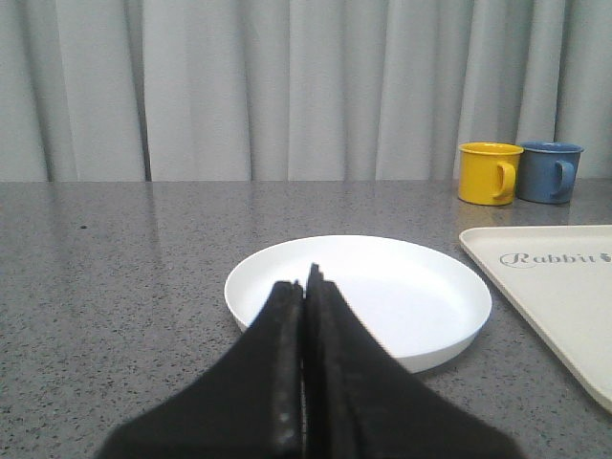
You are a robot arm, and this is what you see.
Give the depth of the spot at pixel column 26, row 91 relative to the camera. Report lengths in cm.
Approximately 67.9cm
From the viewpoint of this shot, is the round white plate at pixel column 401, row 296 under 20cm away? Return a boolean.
False
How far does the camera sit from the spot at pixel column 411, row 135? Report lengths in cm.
Approximately 70.1cm
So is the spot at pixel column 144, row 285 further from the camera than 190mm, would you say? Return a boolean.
True
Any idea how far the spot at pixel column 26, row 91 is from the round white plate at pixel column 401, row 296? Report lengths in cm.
Approximately 61.9cm
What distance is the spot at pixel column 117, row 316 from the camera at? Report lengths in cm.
Approximately 33.6cm
